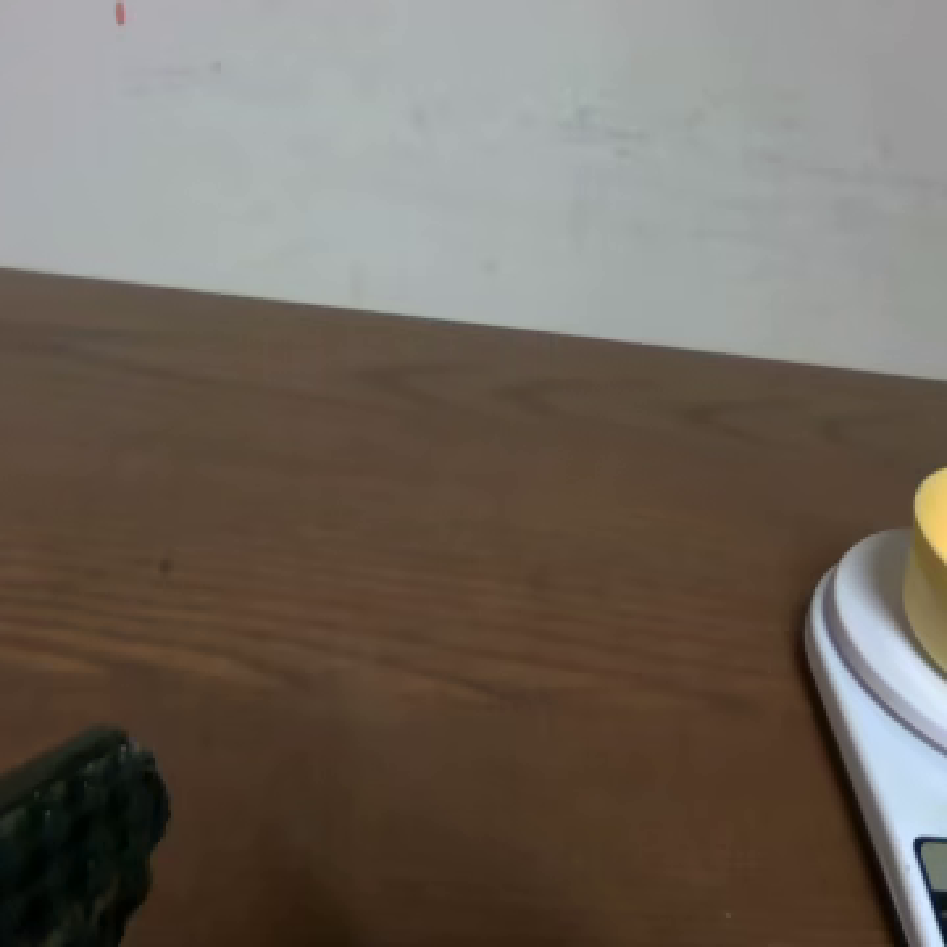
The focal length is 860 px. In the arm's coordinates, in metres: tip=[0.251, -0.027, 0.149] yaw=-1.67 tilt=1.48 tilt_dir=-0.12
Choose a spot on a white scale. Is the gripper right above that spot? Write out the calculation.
White scale: at (900, 714)
Where the gripper would land: below the picture
Error right in the picture: about 0.145 m
Error up in the picture: about 0.151 m
Picture right, in the arm's axes = (cos(yaw), sin(yaw)) = (cos(-1.67), sin(-1.67)) = (-0.099, -0.995)
Picture up, in the arm's axes = (-sin(yaw), cos(yaw)) = (0.995, -0.099)
Move = error right * picture right + error up * picture up = 0.145 * (-0.099, -0.995) + 0.151 * (0.995, -0.099) = (0.136, -0.159) m
New position = tip + move = (0.251, -0.027) + (0.136, -0.159) = (0.387, -0.186) m
Distance to move = sqrt(0.136^2 + (-0.159)^2) = 0.209 m
Lined up (within 0.02 m)? 0.209 >= 0.02, so no
